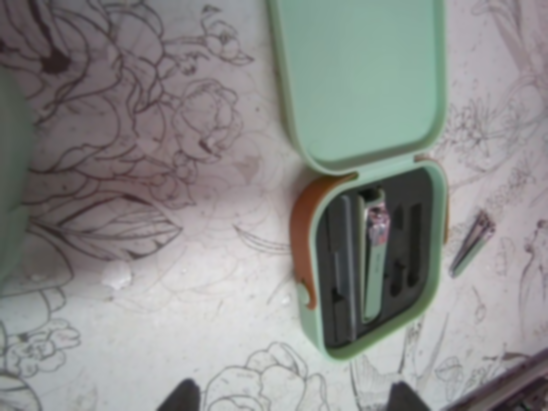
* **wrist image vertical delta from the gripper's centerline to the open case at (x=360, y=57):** Up 92 mm
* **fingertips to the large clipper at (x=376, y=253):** 104 mm
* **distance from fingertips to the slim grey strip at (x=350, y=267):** 89 mm
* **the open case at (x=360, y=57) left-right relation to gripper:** Right
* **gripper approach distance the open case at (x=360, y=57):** 115 mm
